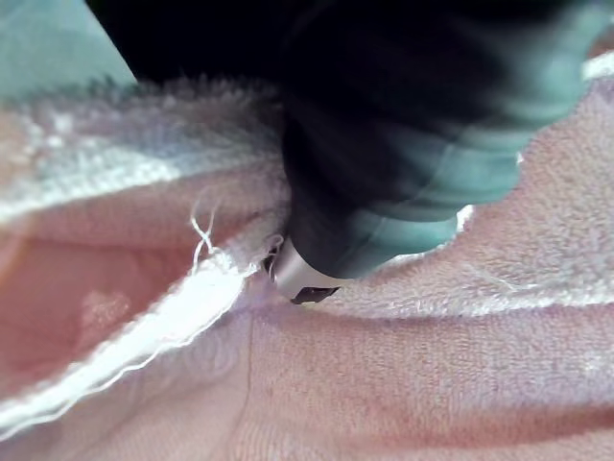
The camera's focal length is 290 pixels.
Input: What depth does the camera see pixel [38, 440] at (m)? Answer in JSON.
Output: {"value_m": 0.132}
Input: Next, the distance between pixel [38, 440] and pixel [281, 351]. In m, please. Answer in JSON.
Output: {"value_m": 0.123}
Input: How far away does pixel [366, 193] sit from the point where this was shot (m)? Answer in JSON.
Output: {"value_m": 0.077}
